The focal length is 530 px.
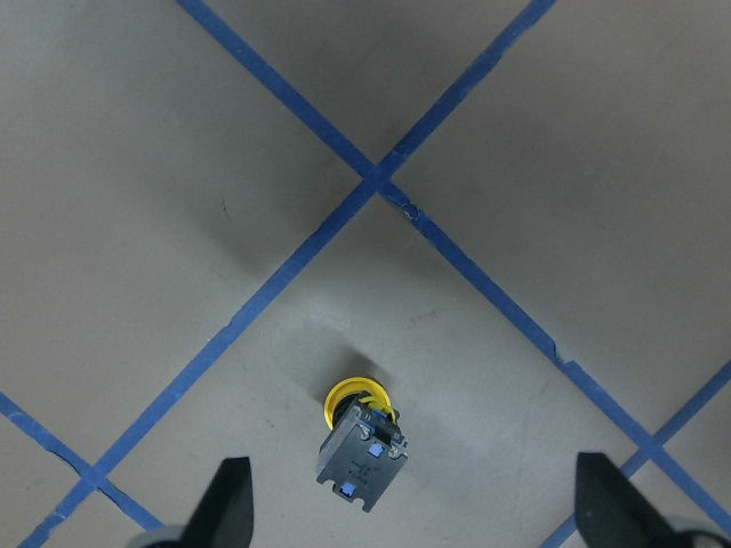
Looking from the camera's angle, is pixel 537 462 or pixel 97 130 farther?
pixel 537 462

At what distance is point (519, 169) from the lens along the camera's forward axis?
303 mm

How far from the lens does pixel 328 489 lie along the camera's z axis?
0.32 metres

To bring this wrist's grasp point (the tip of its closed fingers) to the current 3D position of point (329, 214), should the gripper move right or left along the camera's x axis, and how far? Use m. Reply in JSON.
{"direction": "left", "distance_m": 0.035}

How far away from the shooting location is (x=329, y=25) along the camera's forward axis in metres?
0.29

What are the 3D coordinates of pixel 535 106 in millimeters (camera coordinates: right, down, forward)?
(94, -96, 299)

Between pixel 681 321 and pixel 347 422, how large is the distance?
0.21 m

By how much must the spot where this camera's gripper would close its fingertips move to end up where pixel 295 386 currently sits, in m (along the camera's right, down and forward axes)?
(-0.056, 0.008, 0.152)

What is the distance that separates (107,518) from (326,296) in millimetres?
188

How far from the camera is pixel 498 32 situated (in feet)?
0.96

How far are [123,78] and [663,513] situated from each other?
0.41m

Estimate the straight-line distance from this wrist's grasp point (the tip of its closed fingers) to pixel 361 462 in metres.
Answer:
0.09

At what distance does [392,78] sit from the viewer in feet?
0.96

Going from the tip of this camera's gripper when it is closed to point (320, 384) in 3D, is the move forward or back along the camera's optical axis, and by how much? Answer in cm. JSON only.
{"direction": "forward", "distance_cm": 15.3}

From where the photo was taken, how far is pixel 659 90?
0.30 meters

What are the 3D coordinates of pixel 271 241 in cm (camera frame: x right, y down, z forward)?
(-5.5, -2.0, 30.0)

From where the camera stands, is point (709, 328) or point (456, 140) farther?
point (709, 328)

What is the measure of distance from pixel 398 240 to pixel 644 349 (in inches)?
6.50

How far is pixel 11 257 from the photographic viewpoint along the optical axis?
0.29 meters

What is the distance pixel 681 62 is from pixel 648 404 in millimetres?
203

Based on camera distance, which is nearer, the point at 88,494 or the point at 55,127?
the point at 55,127

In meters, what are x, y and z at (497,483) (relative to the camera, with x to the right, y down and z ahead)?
(0.080, 0.128, 0.327)

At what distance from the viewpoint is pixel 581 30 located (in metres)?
0.29

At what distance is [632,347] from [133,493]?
1.024 feet

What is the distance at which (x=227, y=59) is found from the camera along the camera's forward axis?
0.939ft
